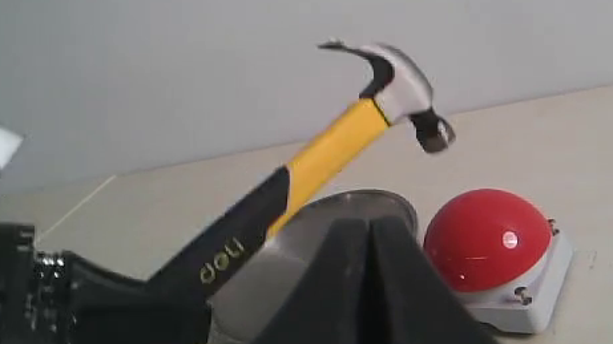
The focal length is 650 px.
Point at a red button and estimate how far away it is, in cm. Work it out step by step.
Pixel: (491, 241)
Edges: (454, 197), (552, 314)
Size in the image = √((552 - 454)² + (314 - 197)²) = 153 px
Real size ≈ 9.9 cm
Depth = focal length · real size / size in the image = 650 · 9.9 / 153 = 42.1 cm
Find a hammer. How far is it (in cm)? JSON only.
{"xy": [338, 142], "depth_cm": 37.8}
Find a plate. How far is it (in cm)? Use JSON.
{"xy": [390, 205], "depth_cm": 62.2}
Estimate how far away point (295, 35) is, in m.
0.815
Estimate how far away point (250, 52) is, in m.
0.857
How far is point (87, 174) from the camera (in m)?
1.139
